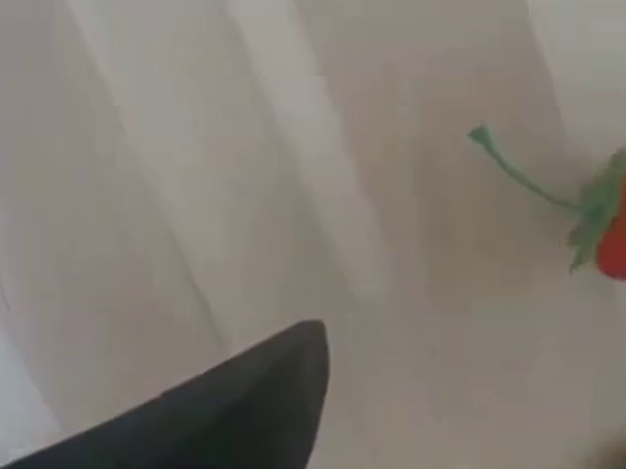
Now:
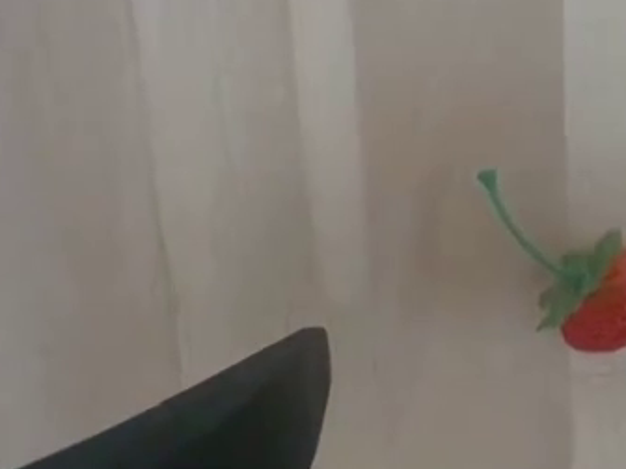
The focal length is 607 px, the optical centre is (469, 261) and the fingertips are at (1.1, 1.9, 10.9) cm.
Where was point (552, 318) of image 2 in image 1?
[583, 254]
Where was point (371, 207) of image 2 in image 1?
[377, 199]
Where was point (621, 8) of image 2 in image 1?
out of view
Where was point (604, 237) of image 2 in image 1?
[612, 160]
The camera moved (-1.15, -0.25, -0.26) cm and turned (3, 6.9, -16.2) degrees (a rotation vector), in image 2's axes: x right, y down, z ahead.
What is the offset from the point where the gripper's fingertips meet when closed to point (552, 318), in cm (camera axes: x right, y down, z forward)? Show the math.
In image 1: (583, 254)
Lens distortion: small
Without the rotation = (583, 254) rotated by (-3, -6.9, 16.2) degrees = (503, 307)
Shift in x = 503 − 552 = -49 px
Pixels from centre = 503 − 469 = 34 px
Depth = (focal length × move right − pixels from centre × move ahead) / shift = (607 × (-1.15) − 34 × (-0.26)) / (-49) = (-698.05 − (-8.84)) / (-49) = -689.21 / (-49) = 14.1 cm
Right of the camera = (x − centre x) × depth / focal length = (552 − 469) × 14.1 / 607 = 1.9 cm
Down from the camera = (y − centre y) × depth / focal length = (318 − 261) × 14.1 / 607 = 1.3 cm
From the fingertips = (right, down, depth) − fingertips = (1.9, 1.3, 14.1) − (1.1, 1.9, 10.9) = (0.8, -0.6, 3.2) cm
Would the fingertips close on that exact spot? no
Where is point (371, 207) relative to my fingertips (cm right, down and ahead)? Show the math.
In image 1: (377, 199)
Lens distortion: small
Without the rotation = (377, 199) rotated by (-3, -6.9, 16.2) degrees = (319, 195)
Shift in x = 319 − 371 = -52 px
Pixels from centre = 319 − 469 = -150 px
Depth = (focal length × move right − pixels from centre × move ahead) / shift = (607 × (-1.15) − (-150) × (-0.26)) / (-52) = (-698.05 − 39) / (-52) = -737.05 / (-52) = 14.2 cm
Right of the camera = (x − centre x) × depth / focal length = (371 − 469) × 14.2 / 607 = -2.3 cm
Down from the camera = (y − centre y) × depth / focal length = (207 − 261) × 14.2 / 607 = -1.3 cm
From the fingertips = (right, down, depth) − fingertips = (-2.3, -1.3, 14.2) − (1.1, 1.9, 10.9) = (-3.4, -3.2, 3.3) cm
Would the fingertips close on that exact spot? no
